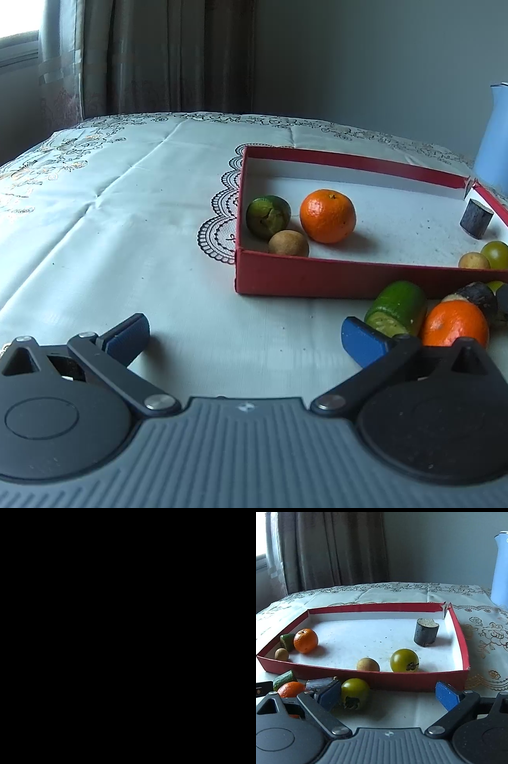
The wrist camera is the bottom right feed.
Prompt: Between the green chunk located at (287, 641) and the green tomato located at (404, 660), what's the distance? A rough figure will do.
Response: approx. 211 millimeters

Prompt: Tell me if the green chunk located at (287, 641) is beyond 120 millimeters from the camera. (yes/no)
Response: yes

Prompt: Of the spot at (329, 545) and the green tomato located at (404, 660), which has the smaller depth?
Response: the green tomato located at (404, 660)

Prompt: Camera-to-red box located at (368, 675) range? A rough figure will do.
Response: approx. 166 millimeters

Prompt: how far away is the dark chunk located at (426, 632) from the camera in this shot
A rough figure will do.
Response: approx. 234 millimeters

